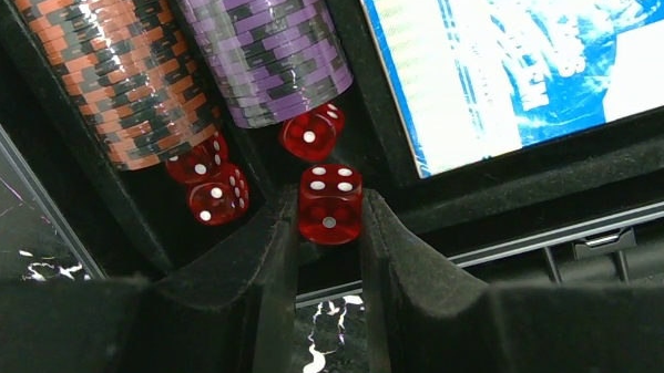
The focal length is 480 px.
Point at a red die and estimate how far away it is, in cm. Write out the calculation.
Pixel: (329, 186)
Edges: (330, 165), (330, 244)
Span in the image = 244 - 165 = 79 px
Real span ≈ 2.3 cm
Depth = focal length * real span / span in the image = 480 * 2.3 / 79 = 14.0 cm
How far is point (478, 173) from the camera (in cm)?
15.1
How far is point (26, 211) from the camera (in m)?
0.21
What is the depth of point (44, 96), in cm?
14.9
